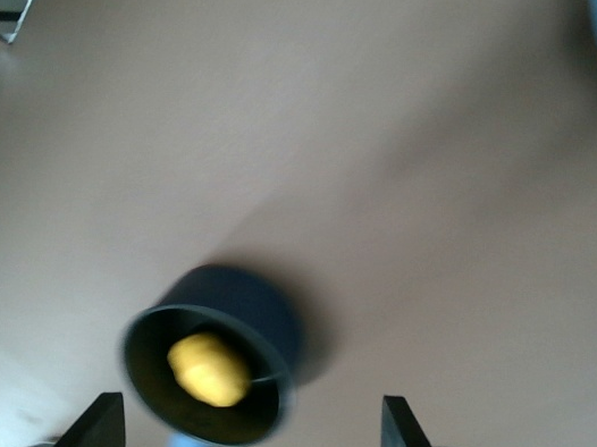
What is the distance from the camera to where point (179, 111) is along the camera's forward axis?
1.280 feet

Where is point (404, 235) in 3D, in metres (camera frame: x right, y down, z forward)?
(0.092, 0.011, 0.386)

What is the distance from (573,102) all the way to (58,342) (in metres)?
0.608

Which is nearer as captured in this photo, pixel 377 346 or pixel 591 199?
pixel 591 199

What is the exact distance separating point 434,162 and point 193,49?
218 mm

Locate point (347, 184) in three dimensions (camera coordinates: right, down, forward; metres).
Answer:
(0.042, -0.033, 0.380)

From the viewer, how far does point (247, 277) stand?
42.7 cm

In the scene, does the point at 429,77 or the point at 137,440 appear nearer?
the point at 429,77

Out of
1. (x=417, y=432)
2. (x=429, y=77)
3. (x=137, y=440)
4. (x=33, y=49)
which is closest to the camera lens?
(x=417, y=432)

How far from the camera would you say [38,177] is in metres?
0.457

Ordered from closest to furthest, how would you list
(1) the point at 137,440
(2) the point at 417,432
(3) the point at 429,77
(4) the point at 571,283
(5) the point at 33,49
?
1. (2) the point at 417,432
2. (3) the point at 429,77
3. (4) the point at 571,283
4. (5) the point at 33,49
5. (1) the point at 137,440

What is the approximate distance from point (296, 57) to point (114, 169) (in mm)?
212

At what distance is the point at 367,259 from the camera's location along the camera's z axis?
0.404m

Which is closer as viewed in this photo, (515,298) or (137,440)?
(515,298)

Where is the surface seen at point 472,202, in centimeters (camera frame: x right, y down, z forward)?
(14.1, -1.7, 36.1)

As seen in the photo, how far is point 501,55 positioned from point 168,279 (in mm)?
367

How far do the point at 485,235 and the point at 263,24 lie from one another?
24.7 centimetres

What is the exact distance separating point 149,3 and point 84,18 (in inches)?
2.54

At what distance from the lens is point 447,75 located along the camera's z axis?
33.0 cm

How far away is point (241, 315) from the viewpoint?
0.359 meters

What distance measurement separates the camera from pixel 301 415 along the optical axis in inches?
19.70

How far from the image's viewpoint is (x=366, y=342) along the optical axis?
0.439 meters

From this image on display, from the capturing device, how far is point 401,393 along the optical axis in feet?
1.488
